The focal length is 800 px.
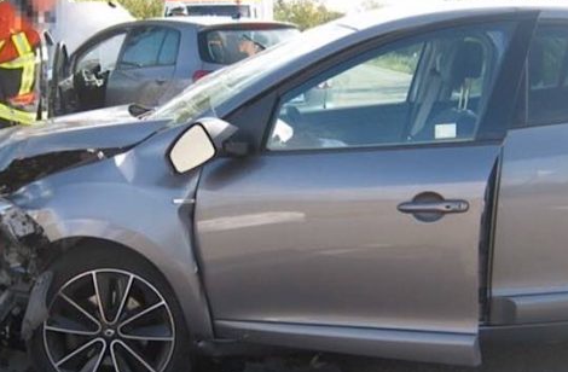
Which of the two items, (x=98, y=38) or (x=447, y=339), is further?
(x=98, y=38)

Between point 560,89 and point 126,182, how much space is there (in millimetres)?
1834

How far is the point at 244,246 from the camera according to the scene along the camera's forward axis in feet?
10.6

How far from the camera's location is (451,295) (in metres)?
3.16

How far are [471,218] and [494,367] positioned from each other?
1076mm

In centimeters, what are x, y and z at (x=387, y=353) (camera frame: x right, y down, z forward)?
(42, 68, 323)

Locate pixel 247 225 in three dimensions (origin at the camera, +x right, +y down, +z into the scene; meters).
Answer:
(-0.15, 0.16, 3.22)

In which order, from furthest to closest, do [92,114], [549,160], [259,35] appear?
[259,35], [92,114], [549,160]

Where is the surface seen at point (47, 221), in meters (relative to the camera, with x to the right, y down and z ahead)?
(-0.98, 0.15, 3.32)

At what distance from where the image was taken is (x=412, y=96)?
11.7ft

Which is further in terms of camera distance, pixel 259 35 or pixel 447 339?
pixel 259 35

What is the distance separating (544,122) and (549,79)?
0.67 ft

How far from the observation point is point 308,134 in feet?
11.0

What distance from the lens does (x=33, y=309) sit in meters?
3.34

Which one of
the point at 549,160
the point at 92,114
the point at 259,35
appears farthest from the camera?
the point at 259,35

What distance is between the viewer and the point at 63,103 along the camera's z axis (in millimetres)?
7962

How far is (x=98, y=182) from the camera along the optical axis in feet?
10.8

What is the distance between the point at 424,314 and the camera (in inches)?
126

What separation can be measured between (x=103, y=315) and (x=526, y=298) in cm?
177

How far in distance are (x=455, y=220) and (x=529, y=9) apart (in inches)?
38.7

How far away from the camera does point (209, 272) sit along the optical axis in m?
3.29

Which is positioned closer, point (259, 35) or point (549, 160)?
point (549, 160)

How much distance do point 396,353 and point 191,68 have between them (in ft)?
17.0
